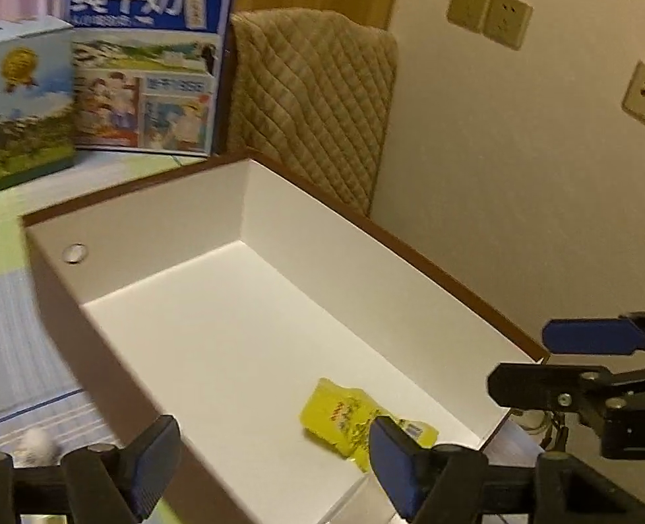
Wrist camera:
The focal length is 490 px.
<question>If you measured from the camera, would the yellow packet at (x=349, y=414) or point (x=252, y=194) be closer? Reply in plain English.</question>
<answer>The yellow packet at (x=349, y=414) sits closer.</answer>
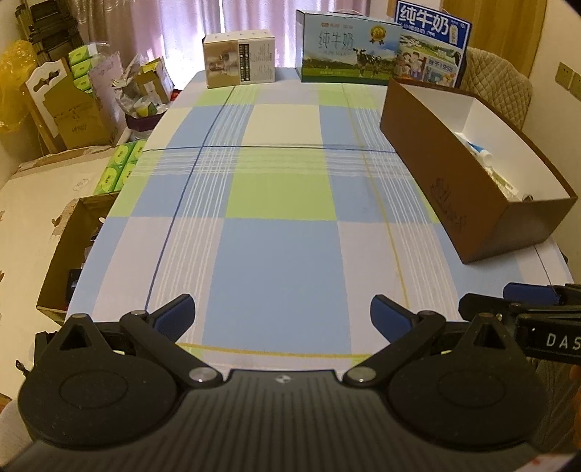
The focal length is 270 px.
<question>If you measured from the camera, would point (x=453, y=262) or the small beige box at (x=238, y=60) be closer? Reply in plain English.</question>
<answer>Point (x=453, y=262) sits closer.</answer>
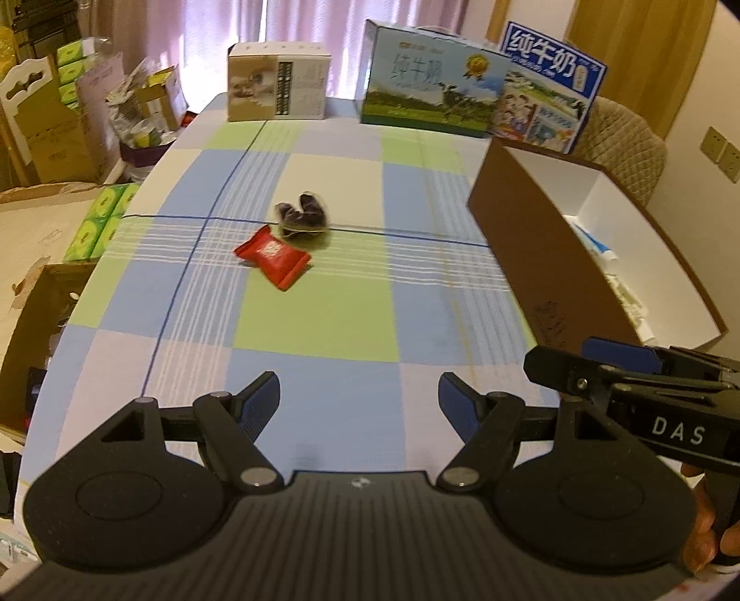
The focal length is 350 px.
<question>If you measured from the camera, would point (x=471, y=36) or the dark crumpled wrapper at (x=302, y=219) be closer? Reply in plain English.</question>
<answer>The dark crumpled wrapper at (x=302, y=219) sits closer.</answer>
